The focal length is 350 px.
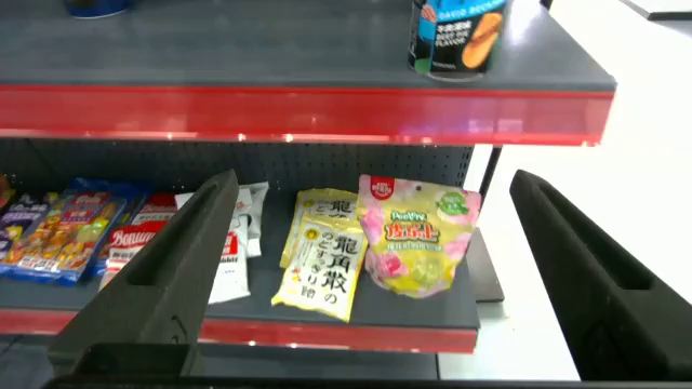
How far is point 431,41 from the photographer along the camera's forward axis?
239mm

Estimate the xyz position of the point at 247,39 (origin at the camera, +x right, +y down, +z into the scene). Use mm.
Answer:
(-92, -147, 330)

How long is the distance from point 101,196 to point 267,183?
0.34 metres

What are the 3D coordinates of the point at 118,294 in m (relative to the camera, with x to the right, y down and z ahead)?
(-0.048, 0.020, 0.074)

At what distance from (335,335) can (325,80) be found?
0.46m

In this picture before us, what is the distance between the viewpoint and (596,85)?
9.76 inches

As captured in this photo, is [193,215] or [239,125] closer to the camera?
[193,215]

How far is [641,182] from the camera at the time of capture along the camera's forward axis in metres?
1.46

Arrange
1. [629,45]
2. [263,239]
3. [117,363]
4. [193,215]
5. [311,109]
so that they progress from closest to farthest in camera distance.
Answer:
1. [117,363]
2. [193,215]
3. [311,109]
4. [263,239]
5. [629,45]

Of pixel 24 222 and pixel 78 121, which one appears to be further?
pixel 24 222

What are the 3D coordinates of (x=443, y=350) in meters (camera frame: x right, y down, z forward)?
(0.164, 0.256, 0.593)

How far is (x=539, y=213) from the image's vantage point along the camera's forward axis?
109 millimetres

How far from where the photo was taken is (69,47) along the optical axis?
0.34 metres

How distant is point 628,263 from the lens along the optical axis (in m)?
0.08

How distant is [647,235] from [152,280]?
5.465 feet

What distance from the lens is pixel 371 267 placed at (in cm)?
61.7

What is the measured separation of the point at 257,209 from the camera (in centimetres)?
71.5

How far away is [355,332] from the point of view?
0.58 metres

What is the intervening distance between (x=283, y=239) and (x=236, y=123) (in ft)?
1.50

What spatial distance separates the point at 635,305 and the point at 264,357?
38.97 inches

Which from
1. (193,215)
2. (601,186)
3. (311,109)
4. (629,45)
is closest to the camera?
(193,215)

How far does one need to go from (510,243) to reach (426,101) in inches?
46.86

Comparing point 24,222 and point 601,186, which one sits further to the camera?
point 601,186
